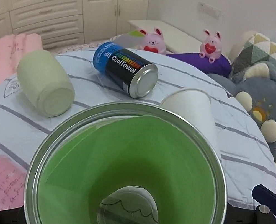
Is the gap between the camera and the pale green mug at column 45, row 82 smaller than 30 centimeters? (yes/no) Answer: Yes
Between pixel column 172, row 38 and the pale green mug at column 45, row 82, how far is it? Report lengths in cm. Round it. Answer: 127 centimeters
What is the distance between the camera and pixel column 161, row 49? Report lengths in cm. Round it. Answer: 63 centimeters
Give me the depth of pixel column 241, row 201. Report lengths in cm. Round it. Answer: 17 centimeters
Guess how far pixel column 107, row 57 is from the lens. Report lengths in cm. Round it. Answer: 28 centimeters
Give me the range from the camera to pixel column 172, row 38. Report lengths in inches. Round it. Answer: 50 inches
